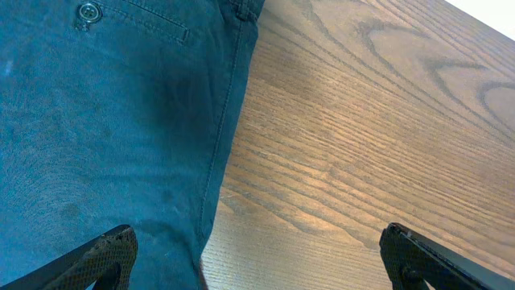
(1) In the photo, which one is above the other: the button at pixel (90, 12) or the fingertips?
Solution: The button at pixel (90, 12).
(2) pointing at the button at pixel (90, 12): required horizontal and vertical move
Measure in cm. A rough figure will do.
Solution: Left 12 cm, then up 8 cm.
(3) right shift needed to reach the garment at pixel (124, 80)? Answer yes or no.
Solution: No.
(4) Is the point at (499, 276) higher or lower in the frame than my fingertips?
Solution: Lower.
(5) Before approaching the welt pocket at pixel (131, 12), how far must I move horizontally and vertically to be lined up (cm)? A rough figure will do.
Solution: Left 10 cm, then up 8 cm.
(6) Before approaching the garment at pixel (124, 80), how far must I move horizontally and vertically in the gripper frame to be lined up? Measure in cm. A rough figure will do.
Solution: Left 10 cm, then up 3 cm.
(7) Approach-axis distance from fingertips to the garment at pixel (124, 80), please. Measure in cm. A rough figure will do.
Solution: 12 cm.
